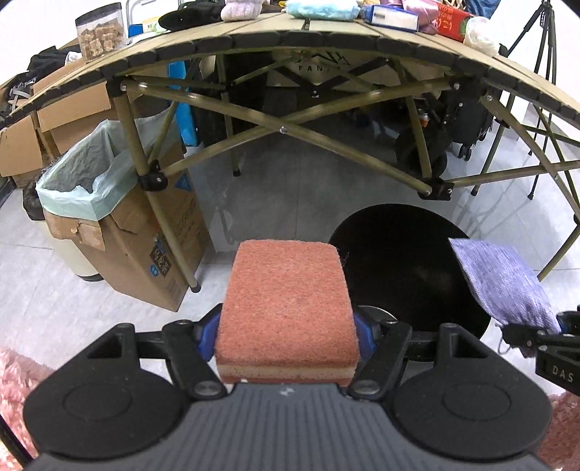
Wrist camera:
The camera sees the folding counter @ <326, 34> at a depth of 14 cm.
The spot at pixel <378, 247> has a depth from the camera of 40 cm.
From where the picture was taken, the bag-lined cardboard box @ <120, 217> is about 34 cm away.
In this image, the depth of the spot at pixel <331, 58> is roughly 63 cm.
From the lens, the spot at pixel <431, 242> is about 36 cm away.
